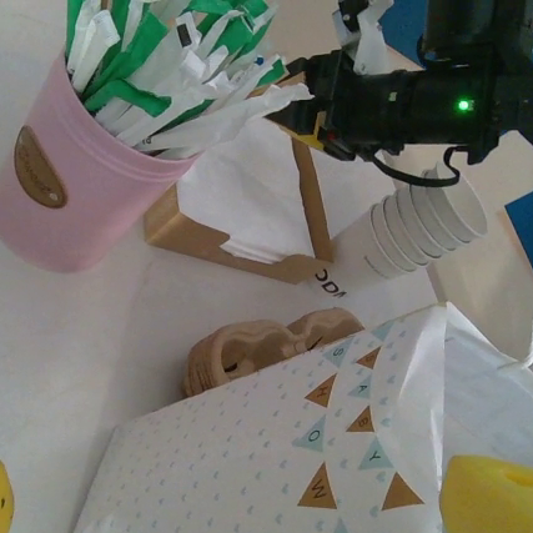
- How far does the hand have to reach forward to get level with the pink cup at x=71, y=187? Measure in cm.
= 24.0
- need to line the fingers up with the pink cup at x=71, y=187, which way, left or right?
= left
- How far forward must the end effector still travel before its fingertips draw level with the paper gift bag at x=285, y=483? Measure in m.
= 0.068
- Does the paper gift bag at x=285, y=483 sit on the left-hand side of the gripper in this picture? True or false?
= False
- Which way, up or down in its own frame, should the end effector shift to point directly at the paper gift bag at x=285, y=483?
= down
